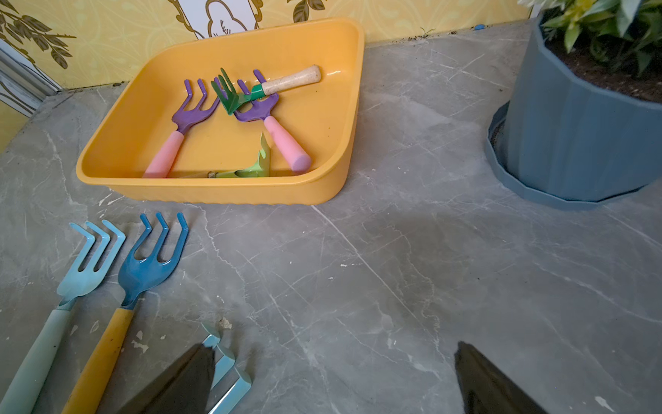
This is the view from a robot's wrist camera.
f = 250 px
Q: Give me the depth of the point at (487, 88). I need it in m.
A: It's about 0.334 m away.
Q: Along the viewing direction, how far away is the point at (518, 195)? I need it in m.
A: Estimated at 0.268 m.
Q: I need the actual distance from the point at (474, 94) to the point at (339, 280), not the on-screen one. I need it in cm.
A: They're about 27.9 cm apart.
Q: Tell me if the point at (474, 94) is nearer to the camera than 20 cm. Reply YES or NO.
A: NO.
